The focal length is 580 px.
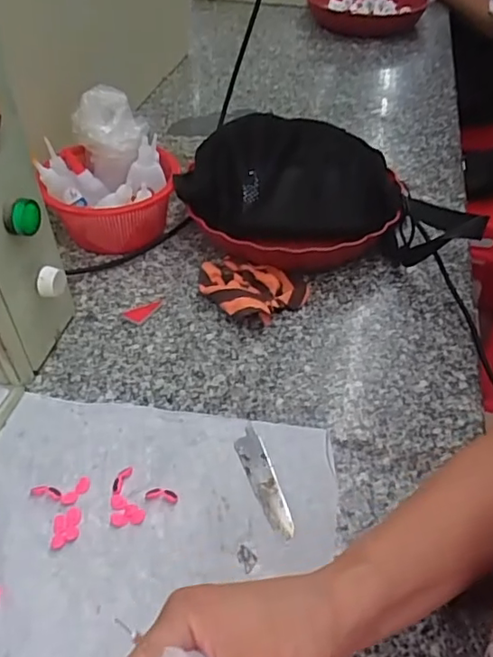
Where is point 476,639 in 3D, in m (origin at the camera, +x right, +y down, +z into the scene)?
(0.147, 0.199, 0.359)

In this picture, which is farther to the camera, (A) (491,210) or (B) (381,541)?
(A) (491,210)

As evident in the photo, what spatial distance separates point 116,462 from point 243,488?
4.04 inches

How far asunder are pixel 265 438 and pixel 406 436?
11.8 cm

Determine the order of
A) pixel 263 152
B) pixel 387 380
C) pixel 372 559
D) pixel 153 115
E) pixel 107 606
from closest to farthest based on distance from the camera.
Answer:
pixel 372 559 → pixel 107 606 → pixel 387 380 → pixel 263 152 → pixel 153 115

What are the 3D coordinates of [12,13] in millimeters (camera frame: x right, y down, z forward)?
(-286, -384, 720)

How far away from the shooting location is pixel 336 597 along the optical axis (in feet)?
0.868

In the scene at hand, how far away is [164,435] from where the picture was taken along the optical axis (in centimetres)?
47.2

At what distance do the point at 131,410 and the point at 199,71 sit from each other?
0.739 meters

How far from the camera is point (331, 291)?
0.604 m

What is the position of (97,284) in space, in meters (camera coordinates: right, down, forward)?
(-0.157, -0.046, 0.611)

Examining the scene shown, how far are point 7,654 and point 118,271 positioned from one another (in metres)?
0.379

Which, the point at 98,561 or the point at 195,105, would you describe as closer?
the point at 98,561

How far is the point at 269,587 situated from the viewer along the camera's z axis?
0.269 metres

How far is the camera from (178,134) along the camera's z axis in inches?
33.89

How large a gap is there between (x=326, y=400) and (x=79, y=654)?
266mm

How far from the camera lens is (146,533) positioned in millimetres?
412

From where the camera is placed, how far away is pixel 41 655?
34.9 centimetres

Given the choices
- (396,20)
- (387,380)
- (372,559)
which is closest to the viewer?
(372,559)

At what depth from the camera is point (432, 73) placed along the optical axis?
3.397ft

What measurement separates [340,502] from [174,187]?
0.371 m

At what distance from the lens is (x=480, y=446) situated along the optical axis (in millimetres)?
382

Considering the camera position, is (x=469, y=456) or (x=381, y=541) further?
(x=469, y=456)
